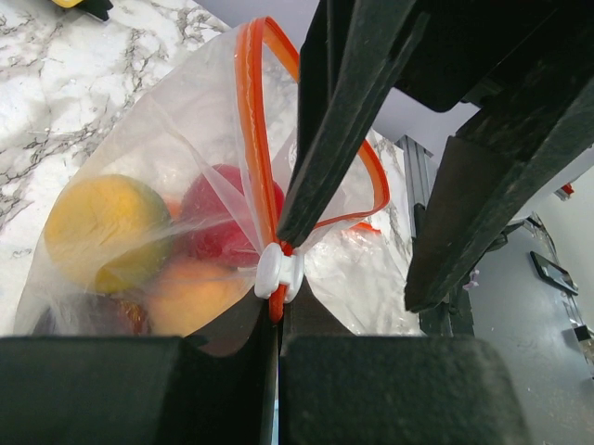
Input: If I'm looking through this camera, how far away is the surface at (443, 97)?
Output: 13.5cm
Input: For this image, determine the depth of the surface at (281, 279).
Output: 10.5cm
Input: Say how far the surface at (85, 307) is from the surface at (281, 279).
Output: 20.0cm
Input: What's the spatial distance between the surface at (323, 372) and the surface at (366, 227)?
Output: 53.1cm
